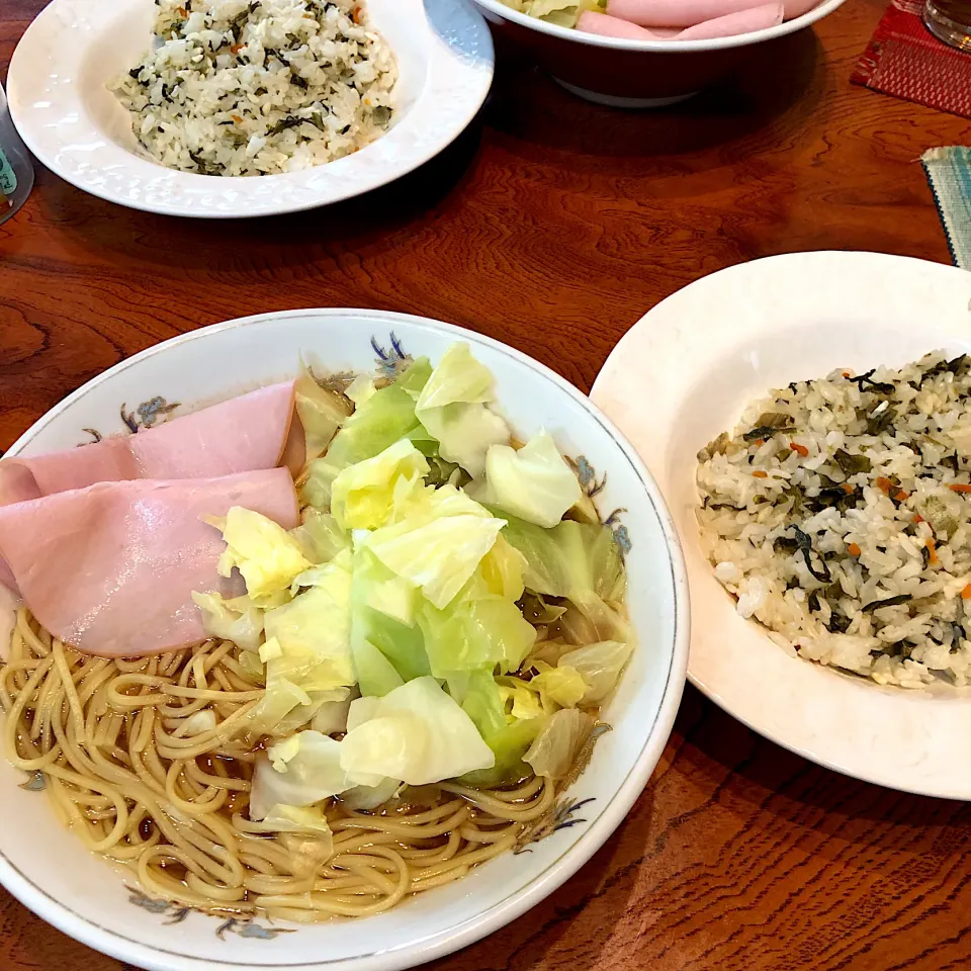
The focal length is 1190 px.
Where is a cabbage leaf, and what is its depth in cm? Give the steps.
Position in the image: (412, 735)
Edges: (347, 733), (491, 749)
Size in the image = sqrt((491 - 347)^2 + (749 - 733)^2) = 145 px
Physical size ≈ 4.5 cm
Depth = focal length * physical size / size in the image = 1190 * 4.5 / 145 = 36.9 cm
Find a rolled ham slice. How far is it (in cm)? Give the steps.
Position in the image: (619, 27)
Edges: (577, 20), (674, 35)
Size in the image = sqrt((674 - 577)^2 + (35 - 20)^2) = 98 px
Physical size ≈ 5.1 cm
Depth = focal length * physical size / size in the image = 1190 * 5.1 / 98 = 61.9 cm
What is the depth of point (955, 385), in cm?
50.9
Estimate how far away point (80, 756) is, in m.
0.405
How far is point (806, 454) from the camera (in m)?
0.496
